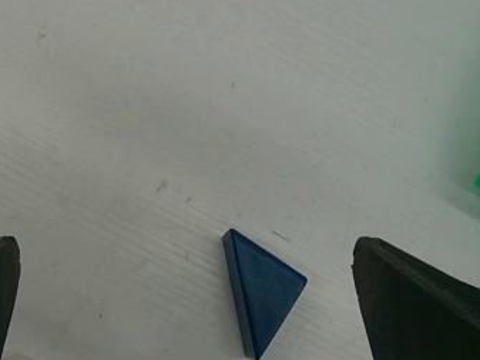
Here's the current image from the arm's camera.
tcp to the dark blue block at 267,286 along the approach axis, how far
around 3 centimetres
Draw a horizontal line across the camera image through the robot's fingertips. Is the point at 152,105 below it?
no
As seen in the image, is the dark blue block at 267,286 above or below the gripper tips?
below
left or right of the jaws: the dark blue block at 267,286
right
